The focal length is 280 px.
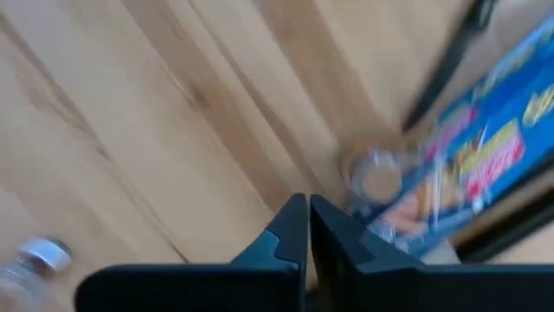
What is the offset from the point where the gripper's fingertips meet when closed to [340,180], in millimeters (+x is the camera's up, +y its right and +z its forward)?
(-3, 46, 164)

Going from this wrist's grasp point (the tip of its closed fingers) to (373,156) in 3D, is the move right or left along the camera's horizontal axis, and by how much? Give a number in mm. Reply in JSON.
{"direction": "right", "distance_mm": 65}

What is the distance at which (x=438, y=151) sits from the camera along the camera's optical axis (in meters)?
0.23

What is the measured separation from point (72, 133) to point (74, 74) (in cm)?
4.8

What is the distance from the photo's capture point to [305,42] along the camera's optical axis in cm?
24.1

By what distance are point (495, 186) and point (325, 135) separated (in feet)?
0.48

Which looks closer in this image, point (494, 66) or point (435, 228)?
point (435, 228)

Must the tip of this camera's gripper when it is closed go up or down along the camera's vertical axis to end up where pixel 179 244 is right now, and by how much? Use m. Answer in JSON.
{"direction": "down", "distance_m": 0.065}

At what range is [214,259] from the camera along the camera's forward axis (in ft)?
0.91

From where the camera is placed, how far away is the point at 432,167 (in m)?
0.22

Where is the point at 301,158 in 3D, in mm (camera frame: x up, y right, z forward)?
(0, 18, 264)

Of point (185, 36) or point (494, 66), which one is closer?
point (185, 36)

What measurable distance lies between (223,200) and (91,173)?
118 mm

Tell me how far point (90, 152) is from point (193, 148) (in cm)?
8.8

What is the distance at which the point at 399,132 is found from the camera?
10.55 inches

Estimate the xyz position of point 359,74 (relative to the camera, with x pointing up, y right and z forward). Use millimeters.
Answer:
(75, 69, 252)

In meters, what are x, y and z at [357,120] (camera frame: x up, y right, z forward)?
(0.035, 0.070, 0.261)

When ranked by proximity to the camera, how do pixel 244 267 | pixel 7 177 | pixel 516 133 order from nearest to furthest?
pixel 244 267 → pixel 516 133 → pixel 7 177

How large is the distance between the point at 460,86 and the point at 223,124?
0.22m

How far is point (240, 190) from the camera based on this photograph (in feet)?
0.87

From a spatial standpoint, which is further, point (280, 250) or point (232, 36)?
point (232, 36)

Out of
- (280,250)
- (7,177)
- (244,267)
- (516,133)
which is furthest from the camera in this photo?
(7,177)

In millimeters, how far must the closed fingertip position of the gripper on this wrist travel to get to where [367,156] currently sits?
143

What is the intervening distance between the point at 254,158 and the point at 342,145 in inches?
3.29

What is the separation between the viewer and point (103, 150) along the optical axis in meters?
0.24

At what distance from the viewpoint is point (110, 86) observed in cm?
23.3

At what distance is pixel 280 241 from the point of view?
6.8cm
